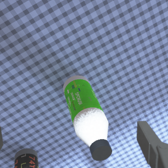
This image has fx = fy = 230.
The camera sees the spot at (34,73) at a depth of 43.2 centimetres.
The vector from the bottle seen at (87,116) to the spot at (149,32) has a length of 21.1 centimetres.
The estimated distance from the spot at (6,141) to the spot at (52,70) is 19.6 centimetres.
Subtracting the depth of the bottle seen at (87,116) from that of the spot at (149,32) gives 8.8 centimetres.
